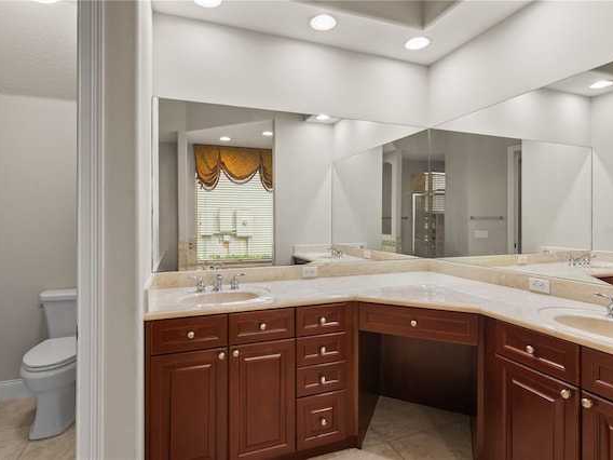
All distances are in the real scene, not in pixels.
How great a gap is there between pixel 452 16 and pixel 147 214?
7.30 feet

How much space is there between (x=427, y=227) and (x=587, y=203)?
108 cm

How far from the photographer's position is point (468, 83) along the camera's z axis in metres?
2.54

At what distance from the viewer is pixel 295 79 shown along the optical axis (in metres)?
2.46

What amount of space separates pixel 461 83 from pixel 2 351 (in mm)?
3379

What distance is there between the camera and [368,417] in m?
2.25

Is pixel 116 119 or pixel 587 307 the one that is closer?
pixel 116 119

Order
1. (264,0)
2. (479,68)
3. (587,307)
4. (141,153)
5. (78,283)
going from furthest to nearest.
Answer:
(479,68) > (264,0) > (587,307) > (141,153) > (78,283)

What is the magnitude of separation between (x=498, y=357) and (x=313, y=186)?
1.53 meters

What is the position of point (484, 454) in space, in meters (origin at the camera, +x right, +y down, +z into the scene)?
(0.89, 1.12, 1.76)

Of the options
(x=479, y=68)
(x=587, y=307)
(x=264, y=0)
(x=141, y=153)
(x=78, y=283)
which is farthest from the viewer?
(x=479, y=68)

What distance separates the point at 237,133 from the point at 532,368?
2.06m

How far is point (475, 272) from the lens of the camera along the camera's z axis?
248 cm

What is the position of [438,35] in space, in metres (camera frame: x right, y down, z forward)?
(0.93, -1.37, 2.45)

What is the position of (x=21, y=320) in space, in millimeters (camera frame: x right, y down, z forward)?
(-1571, 495, 1862)

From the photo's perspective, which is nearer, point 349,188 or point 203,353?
point 203,353

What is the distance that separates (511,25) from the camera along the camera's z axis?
7.30 ft

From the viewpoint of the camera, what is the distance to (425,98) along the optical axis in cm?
289

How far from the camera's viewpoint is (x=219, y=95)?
7.44 ft

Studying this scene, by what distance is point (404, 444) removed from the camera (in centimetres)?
205

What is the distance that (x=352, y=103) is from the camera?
2652mm

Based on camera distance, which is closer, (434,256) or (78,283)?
(78,283)

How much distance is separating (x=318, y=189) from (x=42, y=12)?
182 cm
